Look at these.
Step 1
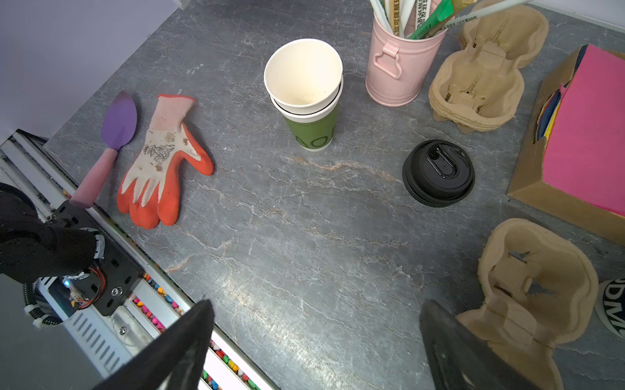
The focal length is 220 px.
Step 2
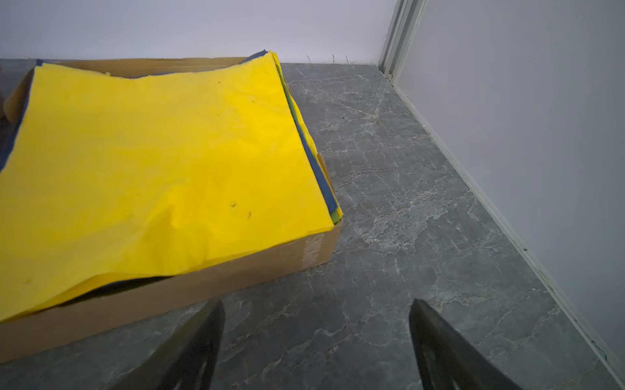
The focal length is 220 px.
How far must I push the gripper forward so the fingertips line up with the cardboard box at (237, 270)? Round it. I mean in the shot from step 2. 3 cm
